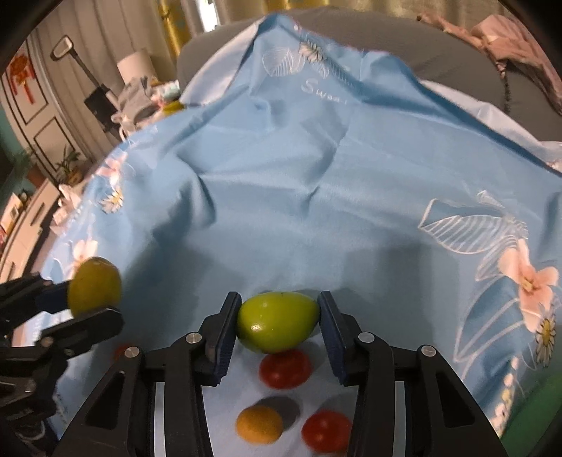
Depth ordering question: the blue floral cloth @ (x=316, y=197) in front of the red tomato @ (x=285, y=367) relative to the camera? no
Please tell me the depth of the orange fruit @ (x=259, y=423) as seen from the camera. From where the picture was taken, the orange fruit @ (x=259, y=423) is about 3.3 in away.
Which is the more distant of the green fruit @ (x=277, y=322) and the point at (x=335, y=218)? Of the pair the green fruit @ (x=277, y=322) and the point at (x=335, y=218), the one farther out is the point at (x=335, y=218).
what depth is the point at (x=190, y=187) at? In this image, the depth of the point at (x=190, y=187) is roughly 6.9 in.
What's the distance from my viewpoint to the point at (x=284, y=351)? The depth of the point at (x=284, y=351) is 3.9 in.
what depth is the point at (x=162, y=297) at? The distance between the camera and the point at (x=162, y=297) comes out to 6.0 in.
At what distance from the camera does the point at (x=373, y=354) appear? Along the camera's viewing axis, the point at (x=373, y=354) is 2.5 in out.
